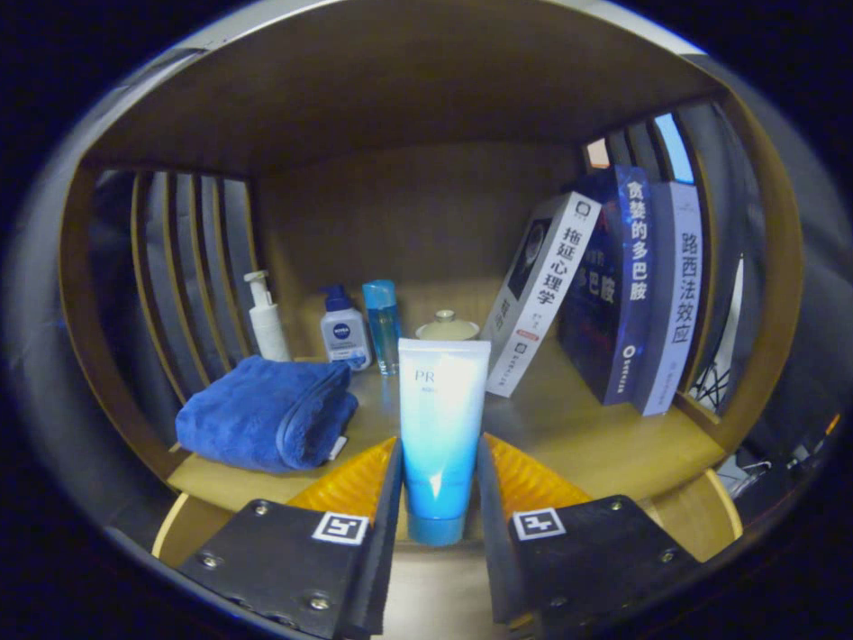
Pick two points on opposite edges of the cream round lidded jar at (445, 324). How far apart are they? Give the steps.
True size: about 7.1 cm
Edges: (424, 324), (478, 326)
Apparent size = sqrt((478 - 424)^2 + (326 - 324)^2) = 54 px
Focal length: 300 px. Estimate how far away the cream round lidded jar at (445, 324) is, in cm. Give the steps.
Distance = focal length * true size / apparent size = 300 * 7.1 / 54 = 39.4 cm
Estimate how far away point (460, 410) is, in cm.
12.5
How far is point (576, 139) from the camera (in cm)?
32.0
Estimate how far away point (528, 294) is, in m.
0.28
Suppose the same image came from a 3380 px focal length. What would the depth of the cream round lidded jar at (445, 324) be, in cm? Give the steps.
Distance = focal length * true size / apparent size = 3380 * 7.1 / 54 = 444.4 cm
